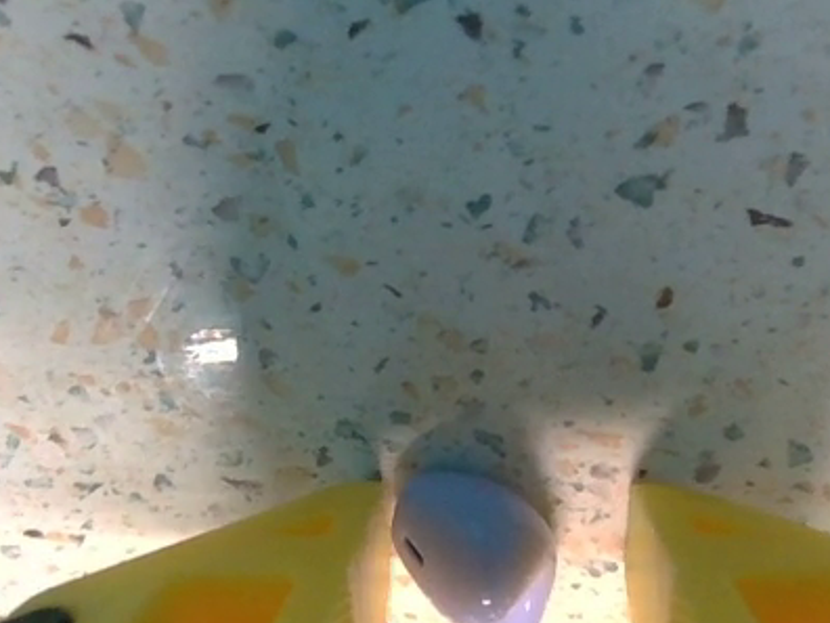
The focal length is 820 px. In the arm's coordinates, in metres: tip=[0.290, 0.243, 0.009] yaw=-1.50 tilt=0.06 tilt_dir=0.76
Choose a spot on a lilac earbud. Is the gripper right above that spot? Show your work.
Lilac earbud: at (474, 550)
Where the gripper would land: (507, 523)
Error right in the picture ≈ -0.003 m
Error up in the picture ≈ 0.003 m
Picture right, in the arm's axes = (cos(yaw), sin(yaw)) = (cos(-1.50), sin(-1.50)) = (0.071, -0.997)
Picture up, in the arm's axes = (-sin(yaw), cos(yaw)) = (0.997, 0.071)
Move = error right * picture right + error up * picture up = -0.003 * (0.071, -0.997) + 0.003 * (0.997, 0.071) = (0.003, 0.003) m
Target = tip + move = (0.290, 0.243) + (0.003, 0.003) = (0.293, 0.246) m
Length of the move = sqrt(0.003^2 + 0.003^2) = 0.004 m
Lined up (within 0.02 m)? 0.004 < 0.02, so yes
